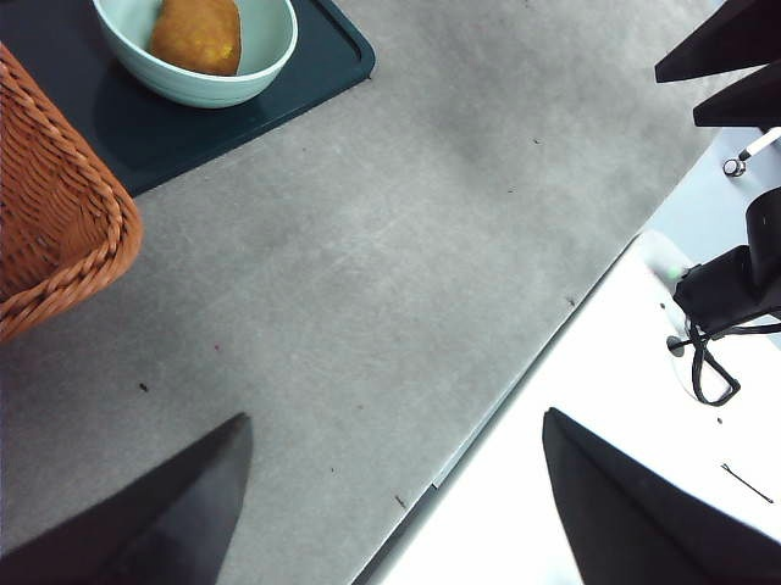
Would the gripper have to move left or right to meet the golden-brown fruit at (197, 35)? left
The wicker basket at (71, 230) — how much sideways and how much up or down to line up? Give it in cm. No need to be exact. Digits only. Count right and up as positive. (-16, 0)
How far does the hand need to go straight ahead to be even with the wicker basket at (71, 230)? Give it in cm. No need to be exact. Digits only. 17
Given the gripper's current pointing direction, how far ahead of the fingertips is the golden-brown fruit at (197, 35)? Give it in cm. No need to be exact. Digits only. 27
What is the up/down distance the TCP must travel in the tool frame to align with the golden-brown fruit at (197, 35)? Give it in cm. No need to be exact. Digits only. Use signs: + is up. 10
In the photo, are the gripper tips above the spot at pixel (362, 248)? no
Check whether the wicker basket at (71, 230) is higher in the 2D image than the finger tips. yes
